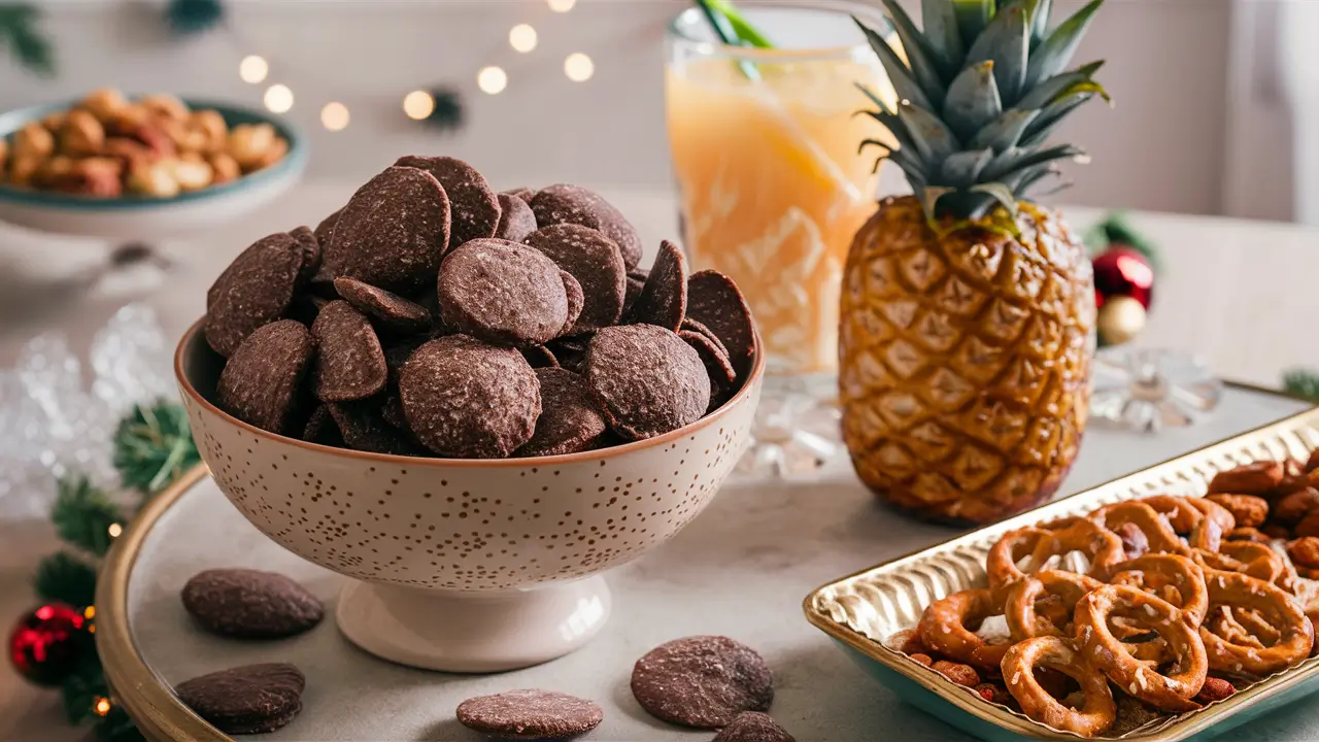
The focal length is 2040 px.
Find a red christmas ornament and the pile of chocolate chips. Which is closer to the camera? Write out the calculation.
Red christmas ornament: at (51, 643), depth ~ 70.7 cm
Pile of chocolate chips: at (474, 324), depth ~ 58.0 cm
Depths: 58.0 < 70.7
Closer: pile of chocolate chips
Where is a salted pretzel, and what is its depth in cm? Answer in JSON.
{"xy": [1121, 656], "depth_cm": 56.9}
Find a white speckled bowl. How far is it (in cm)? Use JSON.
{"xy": [463, 525], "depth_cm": 57.9}
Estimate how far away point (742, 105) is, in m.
0.816
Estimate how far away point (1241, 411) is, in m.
0.838
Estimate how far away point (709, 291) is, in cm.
65.7
